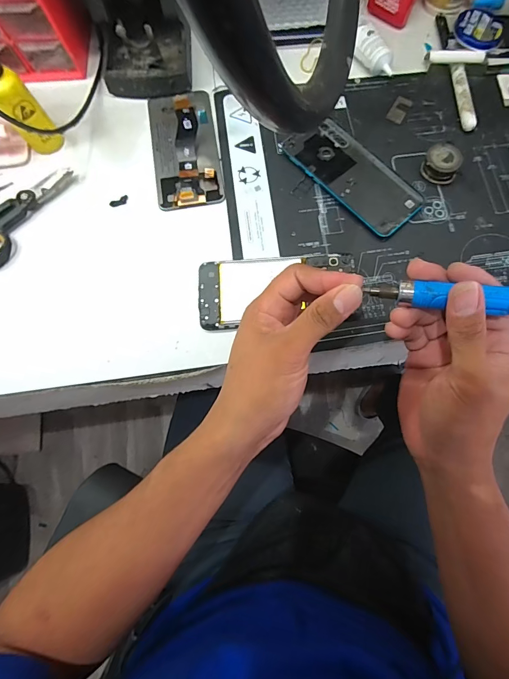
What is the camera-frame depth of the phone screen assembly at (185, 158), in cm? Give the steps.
Opposite edges: (178, 95), (192, 206)
Physical size across the view ≈ 12.4 cm
Size in the image = √((192 - 178)² + (206 - 95)²) = 112 px
Focal length ≈ 360 px
Depth = focal length × physical size / size in the image = 360 × 12.4 / 112 = 39.9 cm
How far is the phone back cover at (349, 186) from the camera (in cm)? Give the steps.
Opposite edges: (276, 135), (391, 235)
Physical size across the view ≈ 17.3 cm
Size in the image = √((391 - 276)² + (235 - 135)²) = 152 px
Depth = focal length × physical size / size in the image = 360 × 17.3 / 152 = 41.0 cm
